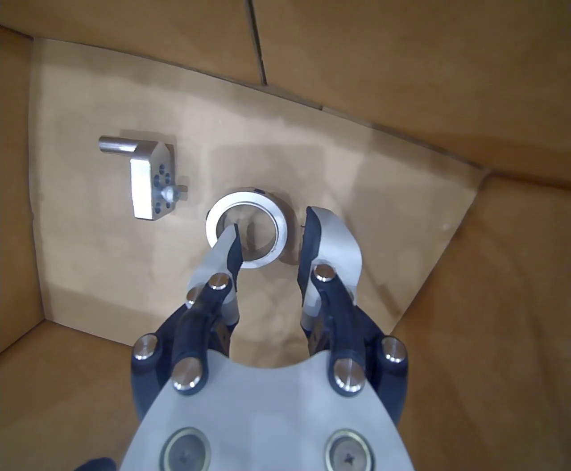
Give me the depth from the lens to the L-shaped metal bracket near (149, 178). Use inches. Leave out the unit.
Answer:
4.2
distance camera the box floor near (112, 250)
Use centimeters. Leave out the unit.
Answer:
15.2
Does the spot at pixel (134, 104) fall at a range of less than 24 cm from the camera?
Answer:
yes
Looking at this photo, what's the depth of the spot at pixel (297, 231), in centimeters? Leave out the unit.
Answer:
14.1
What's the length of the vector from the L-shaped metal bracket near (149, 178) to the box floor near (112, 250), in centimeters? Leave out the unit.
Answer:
8.2
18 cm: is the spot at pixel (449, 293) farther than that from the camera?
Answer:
no
